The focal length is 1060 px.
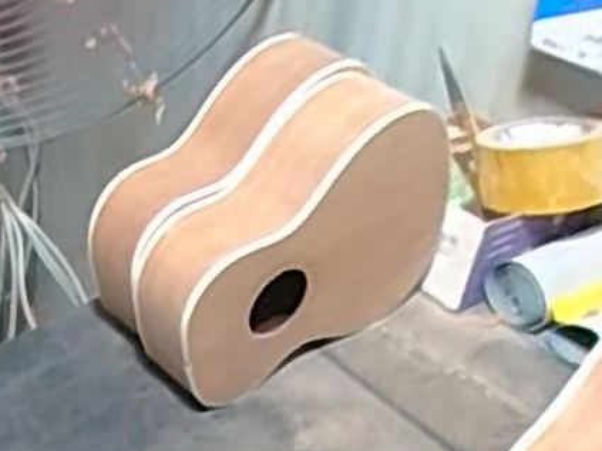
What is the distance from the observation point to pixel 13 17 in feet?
3.706

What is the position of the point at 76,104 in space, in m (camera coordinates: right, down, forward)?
(-0.258, -0.141, 1.205)

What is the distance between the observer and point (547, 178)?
90.8 centimetres

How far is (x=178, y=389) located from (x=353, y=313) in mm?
157

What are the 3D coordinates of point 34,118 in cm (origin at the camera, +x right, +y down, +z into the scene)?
(-30.9, -12.7, 121.3)

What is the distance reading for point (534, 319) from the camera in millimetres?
929

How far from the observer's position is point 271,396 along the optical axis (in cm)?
84.3

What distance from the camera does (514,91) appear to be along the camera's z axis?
102.2 centimetres

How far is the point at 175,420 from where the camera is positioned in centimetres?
81.0

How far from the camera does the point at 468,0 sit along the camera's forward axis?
1.038 m

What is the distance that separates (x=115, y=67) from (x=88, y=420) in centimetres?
54.1

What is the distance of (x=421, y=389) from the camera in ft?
2.876

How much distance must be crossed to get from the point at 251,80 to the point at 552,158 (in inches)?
9.71

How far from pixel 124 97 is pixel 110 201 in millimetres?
414

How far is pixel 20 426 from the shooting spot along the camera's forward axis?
2.539 feet

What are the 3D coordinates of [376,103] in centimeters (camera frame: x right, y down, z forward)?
(5.0, -8.7, 80.2)

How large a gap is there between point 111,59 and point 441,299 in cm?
49.2
